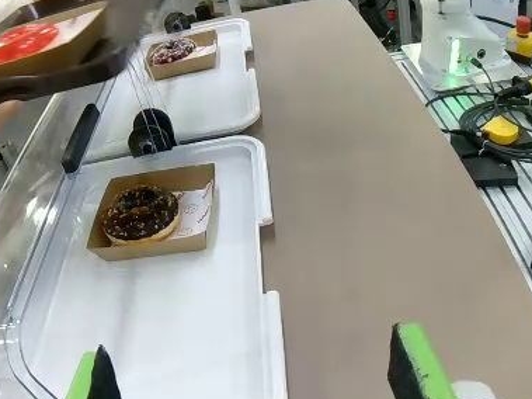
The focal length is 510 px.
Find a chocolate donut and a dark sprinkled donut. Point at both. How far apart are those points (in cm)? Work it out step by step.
Chocolate donut: at (142, 214), depth ≈ 59.0 cm
Dark sprinkled donut: at (173, 51), depth ≈ 94.2 cm
Difference across the image ≈ 30.0 cm
Depth difference = 94.2 − 59.0 = 35.2 cm
Distance = √(difference across the image² + depth difference²) = √(30.0² + 35.2²) = 46.2 cm
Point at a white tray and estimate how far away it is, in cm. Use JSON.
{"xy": [185, 325], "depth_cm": 48.3}
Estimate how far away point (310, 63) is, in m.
0.860
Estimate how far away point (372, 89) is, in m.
0.746
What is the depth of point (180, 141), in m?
0.713
